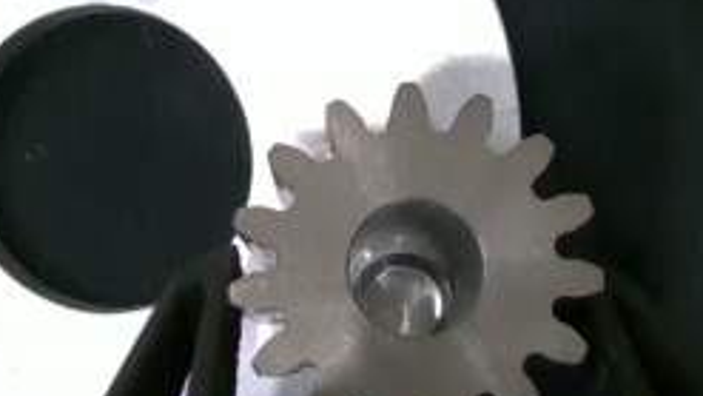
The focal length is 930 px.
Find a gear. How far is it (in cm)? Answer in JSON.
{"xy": [419, 277], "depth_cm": 11.6}
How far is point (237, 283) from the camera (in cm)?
11.1
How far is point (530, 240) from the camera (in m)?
0.110
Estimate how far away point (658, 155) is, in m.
0.152
